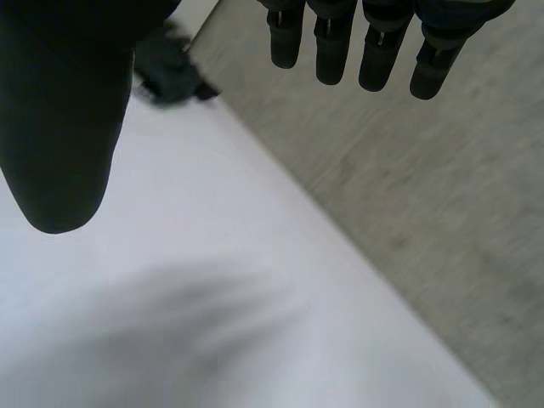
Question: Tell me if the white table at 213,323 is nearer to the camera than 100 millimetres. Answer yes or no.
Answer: No.

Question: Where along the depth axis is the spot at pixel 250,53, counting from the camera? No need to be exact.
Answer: 858 millimetres.

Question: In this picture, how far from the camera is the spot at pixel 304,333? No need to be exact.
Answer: 312 millimetres.

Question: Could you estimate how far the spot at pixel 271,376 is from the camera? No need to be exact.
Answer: 242 millimetres.

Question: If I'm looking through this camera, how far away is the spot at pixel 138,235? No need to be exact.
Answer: 261 millimetres.

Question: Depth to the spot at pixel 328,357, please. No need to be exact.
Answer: 308 millimetres.

